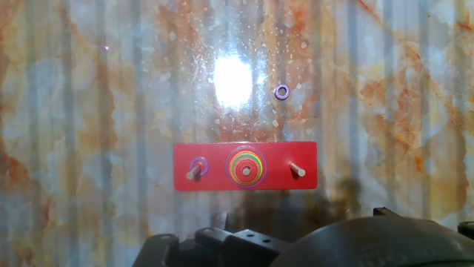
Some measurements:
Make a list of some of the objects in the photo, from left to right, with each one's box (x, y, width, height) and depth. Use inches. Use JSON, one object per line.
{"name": "red peg board", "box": [173, 142, 144, 49], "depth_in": 15.2}
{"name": "multicolored ring stack", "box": [226, 147, 41, 41], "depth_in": 14.4}

